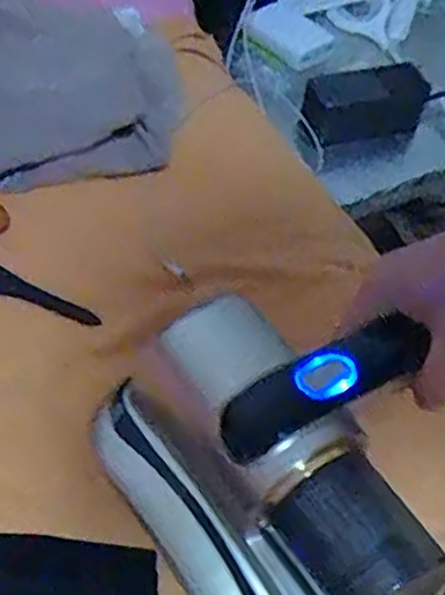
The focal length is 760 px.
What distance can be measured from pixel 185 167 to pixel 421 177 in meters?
0.30

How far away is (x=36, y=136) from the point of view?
67.9cm

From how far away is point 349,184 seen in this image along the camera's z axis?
0.85 meters

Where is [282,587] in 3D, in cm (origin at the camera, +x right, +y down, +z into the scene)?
(3.1, 14.4, 36.4)

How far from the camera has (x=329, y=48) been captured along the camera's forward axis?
3.152 feet

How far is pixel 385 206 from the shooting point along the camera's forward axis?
0.86 metres

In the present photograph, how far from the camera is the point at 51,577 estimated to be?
437 mm

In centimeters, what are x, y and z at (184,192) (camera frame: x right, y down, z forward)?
(-3.6, -9.4, 73.1)

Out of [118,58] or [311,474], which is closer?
[311,474]

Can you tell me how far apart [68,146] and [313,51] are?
383mm

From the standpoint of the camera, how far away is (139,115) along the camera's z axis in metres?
0.74

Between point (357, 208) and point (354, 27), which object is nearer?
point (357, 208)

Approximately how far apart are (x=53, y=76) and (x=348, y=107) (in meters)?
0.36

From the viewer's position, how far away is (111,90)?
726 mm

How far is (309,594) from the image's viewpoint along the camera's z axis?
0.35m

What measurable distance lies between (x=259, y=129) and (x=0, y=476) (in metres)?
0.44

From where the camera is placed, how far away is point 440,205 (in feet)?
2.96

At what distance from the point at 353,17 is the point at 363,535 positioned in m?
0.82

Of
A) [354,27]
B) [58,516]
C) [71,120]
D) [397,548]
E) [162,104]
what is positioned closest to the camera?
[397,548]

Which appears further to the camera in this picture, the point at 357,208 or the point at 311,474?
the point at 357,208

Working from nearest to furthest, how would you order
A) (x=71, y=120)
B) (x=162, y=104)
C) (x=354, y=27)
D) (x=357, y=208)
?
(x=71, y=120) → (x=162, y=104) → (x=357, y=208) → (x=354, y=27)

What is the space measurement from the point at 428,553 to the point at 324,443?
0.238 ft

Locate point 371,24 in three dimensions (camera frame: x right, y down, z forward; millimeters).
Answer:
(185, -334, 1032)
